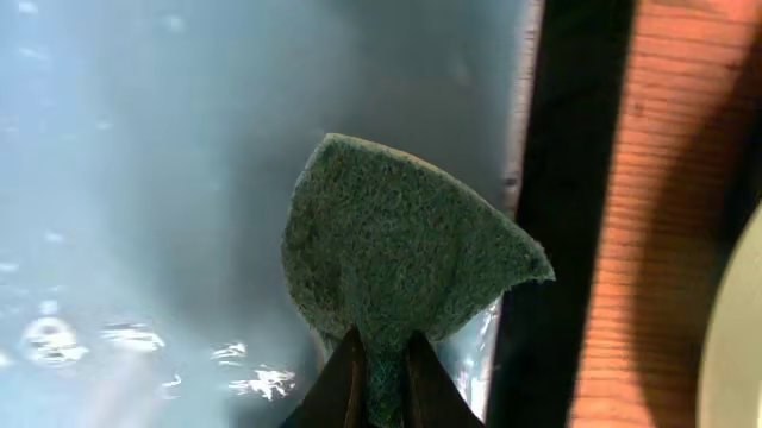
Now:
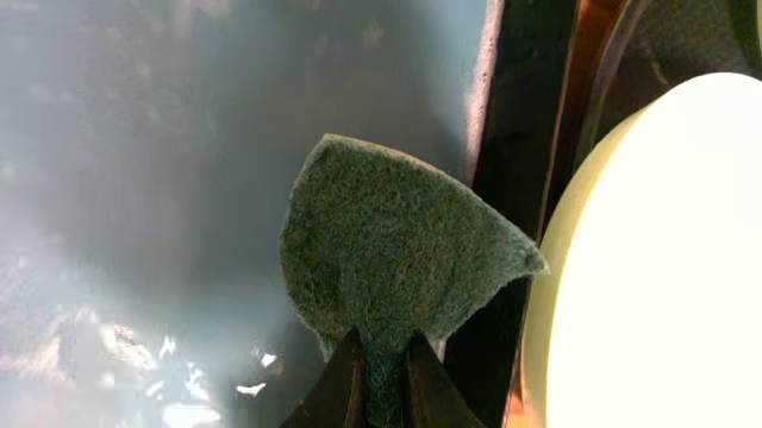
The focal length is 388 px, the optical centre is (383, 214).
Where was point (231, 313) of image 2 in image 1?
hidden
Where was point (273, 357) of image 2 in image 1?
hidden
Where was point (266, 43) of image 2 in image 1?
[431, 41]
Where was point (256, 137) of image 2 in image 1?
[415, 136]
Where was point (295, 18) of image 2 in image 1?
[462, 15]
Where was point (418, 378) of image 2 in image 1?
on the gripper
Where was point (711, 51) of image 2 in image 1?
out of view
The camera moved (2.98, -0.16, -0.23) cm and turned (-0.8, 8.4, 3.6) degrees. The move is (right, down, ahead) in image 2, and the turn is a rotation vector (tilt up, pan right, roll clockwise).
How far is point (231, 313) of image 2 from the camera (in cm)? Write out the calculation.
Match in image 1: hidden, so can't triangulate
Depth ≈ 12.0 cm
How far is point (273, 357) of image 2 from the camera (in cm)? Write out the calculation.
Match in image 1: hidden, so can't triangulate
Depth ≈ 12.4 cm
